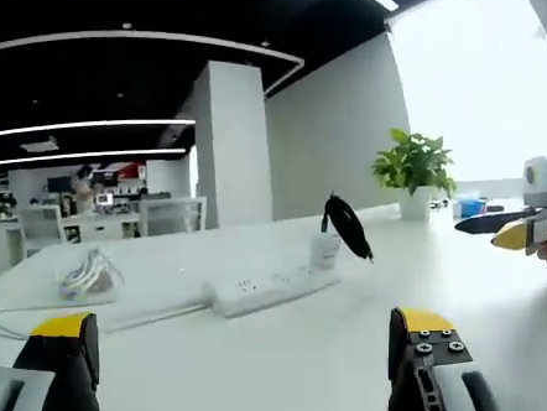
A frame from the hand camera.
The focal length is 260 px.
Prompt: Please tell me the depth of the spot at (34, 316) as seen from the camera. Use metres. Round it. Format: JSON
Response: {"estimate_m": 0.2}

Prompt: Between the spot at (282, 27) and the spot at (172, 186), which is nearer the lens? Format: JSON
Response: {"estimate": "spot at (282, 27)"}

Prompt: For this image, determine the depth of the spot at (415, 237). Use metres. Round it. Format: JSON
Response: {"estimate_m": 0.6}

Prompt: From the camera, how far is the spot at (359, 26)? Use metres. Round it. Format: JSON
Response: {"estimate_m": 2.4}

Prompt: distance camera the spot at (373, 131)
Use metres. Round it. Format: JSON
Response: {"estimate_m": 2.6}

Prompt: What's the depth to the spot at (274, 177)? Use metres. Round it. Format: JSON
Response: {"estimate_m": 4.1}

